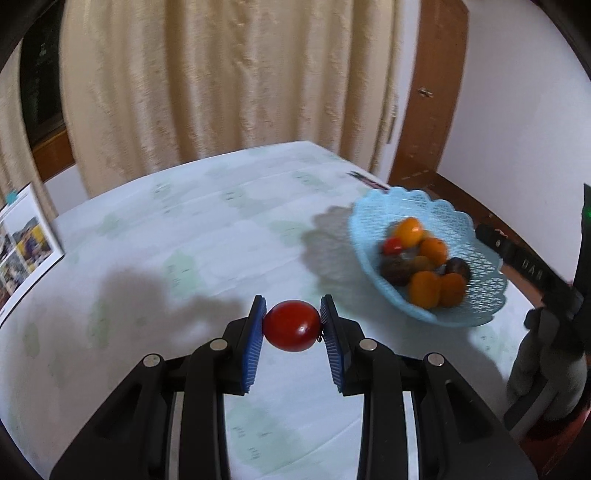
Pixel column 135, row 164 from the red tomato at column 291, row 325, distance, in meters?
approx. 0.623 meters
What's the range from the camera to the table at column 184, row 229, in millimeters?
approx. 287 millimeters
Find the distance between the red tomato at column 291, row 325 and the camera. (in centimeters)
approx. 10.0 centimeters
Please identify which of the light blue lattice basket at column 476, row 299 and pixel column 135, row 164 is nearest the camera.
the light blue lattice basket at column 476, row 299
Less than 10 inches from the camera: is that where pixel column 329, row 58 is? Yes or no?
no
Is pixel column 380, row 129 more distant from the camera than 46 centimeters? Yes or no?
yes
